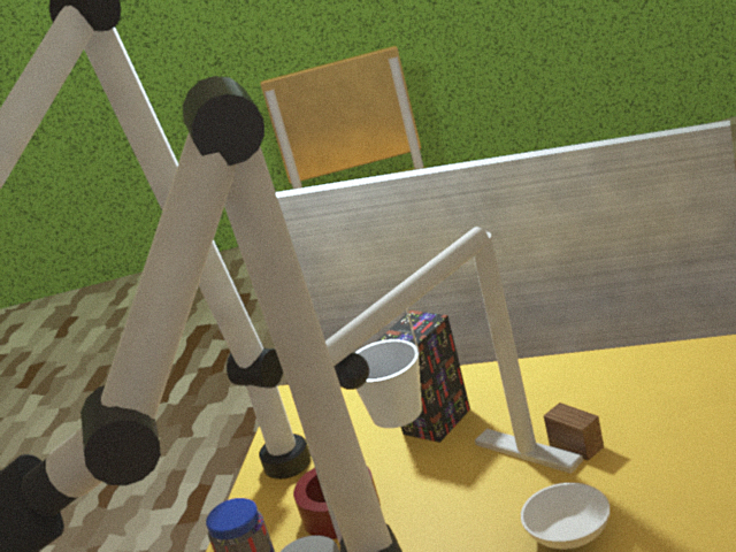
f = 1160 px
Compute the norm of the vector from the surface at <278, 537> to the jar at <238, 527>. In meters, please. 0.15
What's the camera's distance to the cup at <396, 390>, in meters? 1.37
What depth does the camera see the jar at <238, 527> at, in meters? 1.43
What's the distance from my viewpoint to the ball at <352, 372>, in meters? 1.29
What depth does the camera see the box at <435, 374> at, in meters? 1.65
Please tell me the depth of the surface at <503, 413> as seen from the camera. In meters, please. 1.70
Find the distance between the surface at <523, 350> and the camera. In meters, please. 2.01
